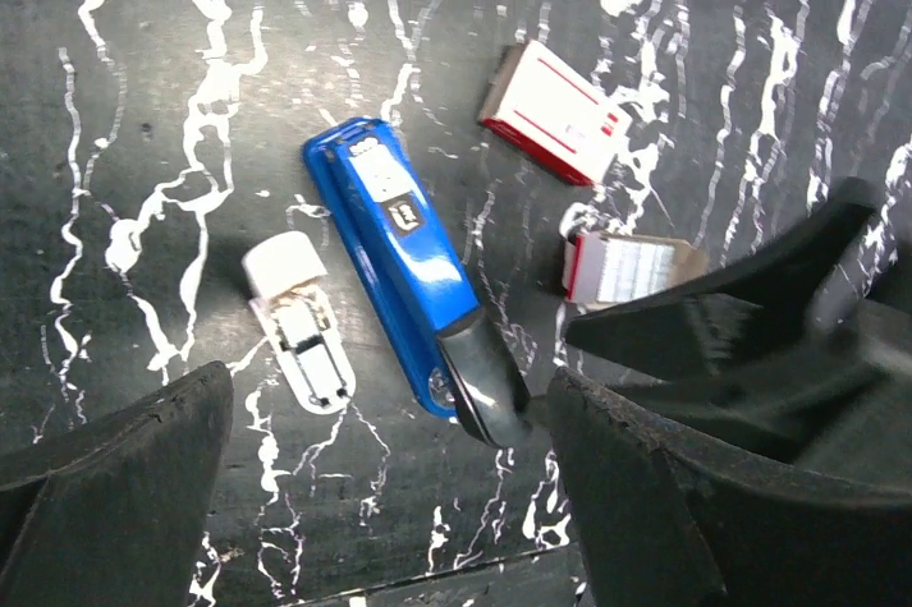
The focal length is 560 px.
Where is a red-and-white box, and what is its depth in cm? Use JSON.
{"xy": [548, 111], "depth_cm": 25.2}
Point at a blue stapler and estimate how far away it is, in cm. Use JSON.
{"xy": [453, 354], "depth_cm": 21.6}
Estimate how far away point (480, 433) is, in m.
0.23
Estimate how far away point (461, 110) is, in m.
0.25
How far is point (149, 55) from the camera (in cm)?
19.9
